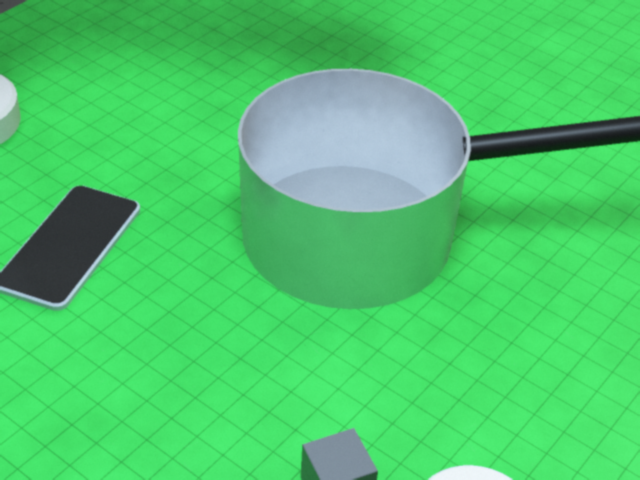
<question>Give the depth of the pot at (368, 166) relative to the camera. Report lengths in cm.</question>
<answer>about 111.5 cm</answer>
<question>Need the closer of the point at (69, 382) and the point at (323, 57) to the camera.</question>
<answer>the point at (69, 382)</answer>
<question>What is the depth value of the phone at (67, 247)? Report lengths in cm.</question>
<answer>about 101.1 cm</answer>
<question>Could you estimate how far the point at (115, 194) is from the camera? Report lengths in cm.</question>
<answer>about 107.9 cm</answer>
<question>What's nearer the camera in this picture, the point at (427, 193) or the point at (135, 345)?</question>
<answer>the point at (135, 345)</answer>
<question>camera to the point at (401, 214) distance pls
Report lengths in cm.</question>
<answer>about 91.2 cm</answer>
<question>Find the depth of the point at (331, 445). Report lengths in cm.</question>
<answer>about 82.3 cm</answer>
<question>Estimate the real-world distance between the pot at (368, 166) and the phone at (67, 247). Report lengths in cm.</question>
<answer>about 30.2 cm</answer>
